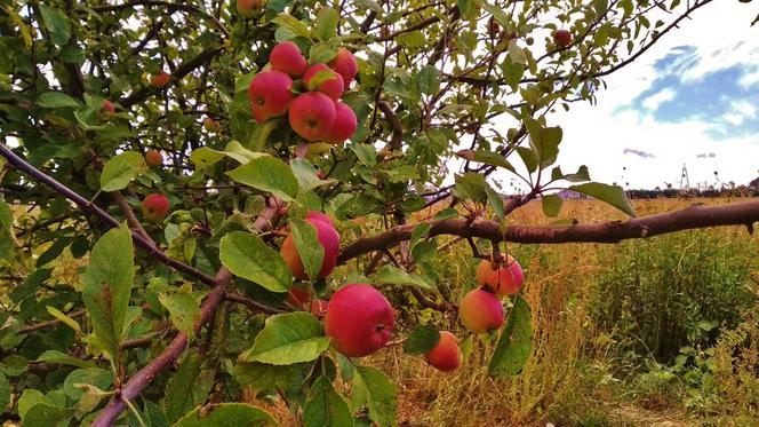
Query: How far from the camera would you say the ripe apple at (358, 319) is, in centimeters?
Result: Depth: 64.3 cm.
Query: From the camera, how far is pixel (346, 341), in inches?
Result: I'd estimate 25.3 in.
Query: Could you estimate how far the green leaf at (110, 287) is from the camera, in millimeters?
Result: Around 585 mm.
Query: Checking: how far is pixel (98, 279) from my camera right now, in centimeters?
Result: About 58.7 cm.
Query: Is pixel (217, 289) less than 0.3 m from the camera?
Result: no
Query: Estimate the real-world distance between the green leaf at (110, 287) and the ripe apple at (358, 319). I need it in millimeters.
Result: Around 188 mm.
